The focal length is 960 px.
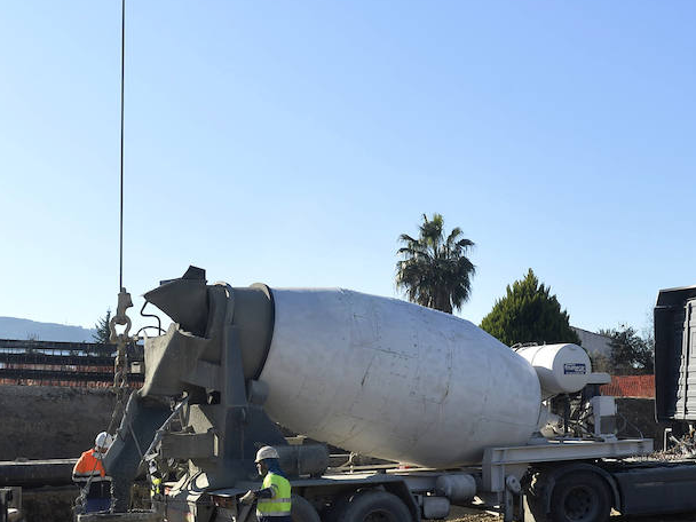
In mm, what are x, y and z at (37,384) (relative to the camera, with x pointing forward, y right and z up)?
(27494, -8533, -3465)

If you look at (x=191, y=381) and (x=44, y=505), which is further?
(x=44, y=505)

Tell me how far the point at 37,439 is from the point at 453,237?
1069 inches

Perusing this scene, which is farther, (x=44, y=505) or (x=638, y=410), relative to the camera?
(x=638, y=410)

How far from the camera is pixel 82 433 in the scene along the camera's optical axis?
2525 centimetres

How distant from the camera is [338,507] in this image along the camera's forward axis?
36.8 feet

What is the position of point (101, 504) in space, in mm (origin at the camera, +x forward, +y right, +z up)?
(12488, -3131, -3131)

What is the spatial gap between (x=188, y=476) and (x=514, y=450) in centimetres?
443

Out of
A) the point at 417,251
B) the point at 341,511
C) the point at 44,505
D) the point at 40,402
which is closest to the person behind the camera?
the point at 341,511

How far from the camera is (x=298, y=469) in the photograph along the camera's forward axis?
11042 mm

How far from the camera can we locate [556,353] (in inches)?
572

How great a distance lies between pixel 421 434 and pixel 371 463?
223 cm

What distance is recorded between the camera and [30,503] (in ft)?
57.5

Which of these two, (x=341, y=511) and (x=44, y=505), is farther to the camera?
(x=44, y=505)

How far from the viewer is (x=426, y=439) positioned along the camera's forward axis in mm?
12537

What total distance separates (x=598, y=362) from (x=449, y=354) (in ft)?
92.2

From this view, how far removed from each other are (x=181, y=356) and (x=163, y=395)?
1.89 feet

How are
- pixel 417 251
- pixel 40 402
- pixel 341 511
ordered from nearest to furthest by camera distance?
1. pixel 341 511
2. pixel 40 402
3. pixel 417 251

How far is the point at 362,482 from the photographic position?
11266 millimetres

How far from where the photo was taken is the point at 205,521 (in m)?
11.0

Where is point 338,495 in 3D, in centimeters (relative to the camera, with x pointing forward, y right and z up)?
(1133, -11, -280)

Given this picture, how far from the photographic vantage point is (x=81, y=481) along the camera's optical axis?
47.6 ft

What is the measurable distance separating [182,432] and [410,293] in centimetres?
3553
